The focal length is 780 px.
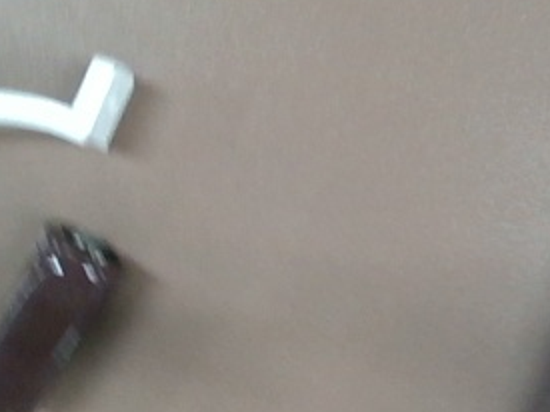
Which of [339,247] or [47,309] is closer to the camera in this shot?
[47,309]

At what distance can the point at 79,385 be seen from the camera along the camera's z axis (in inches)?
10.50

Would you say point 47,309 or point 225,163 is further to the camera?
point 225,163

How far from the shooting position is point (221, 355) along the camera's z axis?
0.264 m

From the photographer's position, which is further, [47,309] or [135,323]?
[135,323]

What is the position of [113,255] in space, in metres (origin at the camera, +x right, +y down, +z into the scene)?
(-0.054, 0.016, 0.259)

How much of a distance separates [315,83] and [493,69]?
58 mm

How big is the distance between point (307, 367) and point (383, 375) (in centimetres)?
2.6

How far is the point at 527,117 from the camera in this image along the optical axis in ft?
0.832

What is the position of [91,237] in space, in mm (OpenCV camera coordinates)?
(-62, 11, 261)

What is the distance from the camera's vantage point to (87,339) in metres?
0.265

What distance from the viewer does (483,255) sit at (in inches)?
10.13

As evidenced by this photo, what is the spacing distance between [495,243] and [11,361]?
16.0 cm

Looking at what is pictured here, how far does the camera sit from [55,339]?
24.0 cm

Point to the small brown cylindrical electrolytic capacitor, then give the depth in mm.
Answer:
[39, 323], 239 mm

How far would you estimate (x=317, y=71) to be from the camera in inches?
10.08

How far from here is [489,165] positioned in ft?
0.838

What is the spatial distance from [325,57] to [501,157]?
2.62 inches
